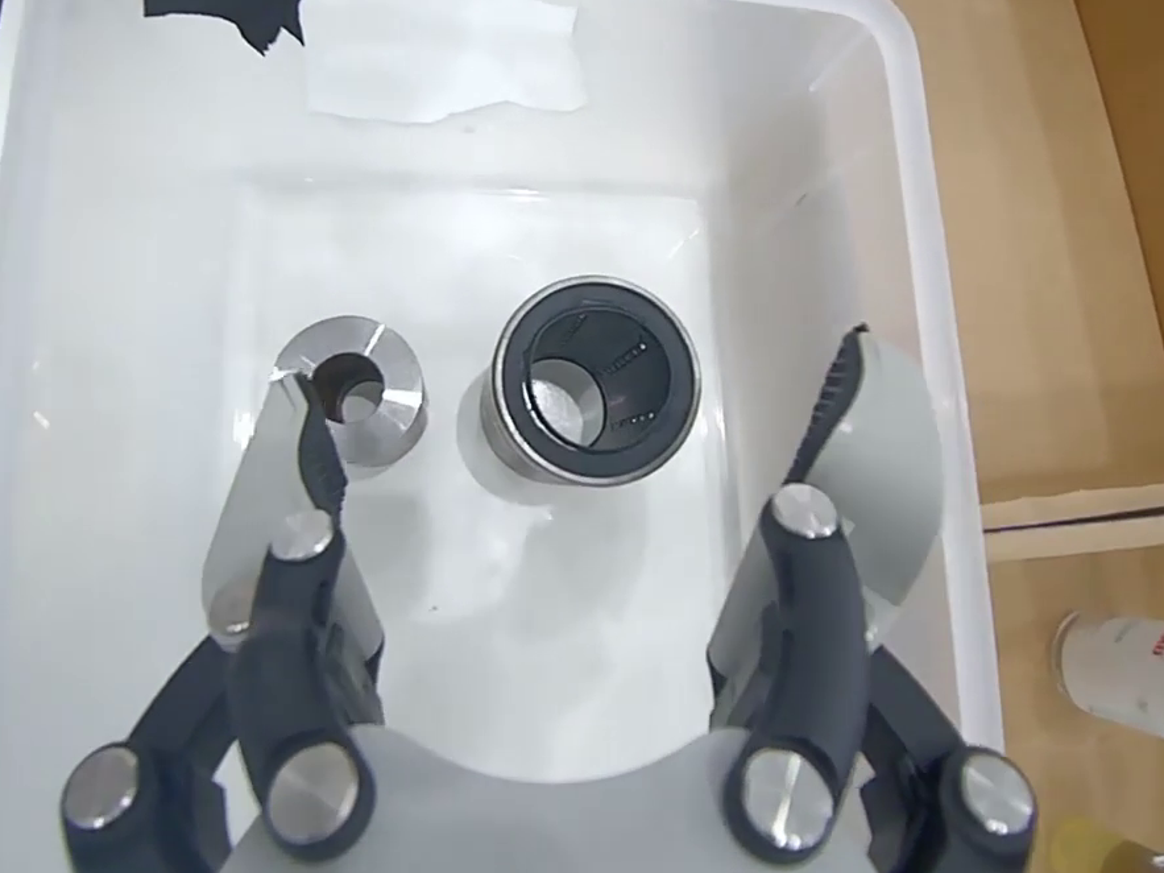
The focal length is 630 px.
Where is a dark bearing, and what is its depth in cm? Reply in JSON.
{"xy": [591, 394], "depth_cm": 20.3}
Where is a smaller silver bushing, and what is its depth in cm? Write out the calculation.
Location: (368, 375)
Opposite edges: (317, 322), (409, 449)
Size in pixels = sqrt((409 - 317)**2 + (449 - 322)**2) = 157 px
Physical size ~ 4.0 cm
Depth = focal length * physical size / size in pixels = 630 * 4.0 / 157 = 16.1 cm
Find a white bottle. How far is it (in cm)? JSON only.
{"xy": [1118, 675], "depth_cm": 20.3}
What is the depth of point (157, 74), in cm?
15.5
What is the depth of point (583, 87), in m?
0.179
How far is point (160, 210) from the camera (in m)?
0.177
